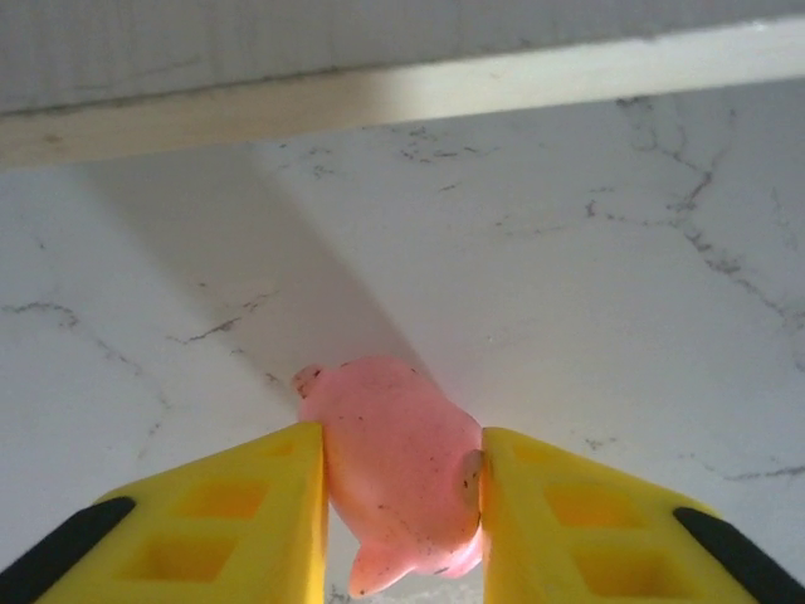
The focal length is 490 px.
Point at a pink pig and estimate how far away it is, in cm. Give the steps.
Location: (377, 417)
Opposite edges: (377, 357), (422, 572)
Size in pixels = √((422 − 377)² + (572 − 357)²) = 220 px
Physical size ≈ 4.1 cm
Depth = focal length × physical size / size in pixels = 490 × 4.1 / 220 = 9.1 cm
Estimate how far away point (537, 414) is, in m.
0.109
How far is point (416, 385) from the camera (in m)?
0.099
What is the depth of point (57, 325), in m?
0.115
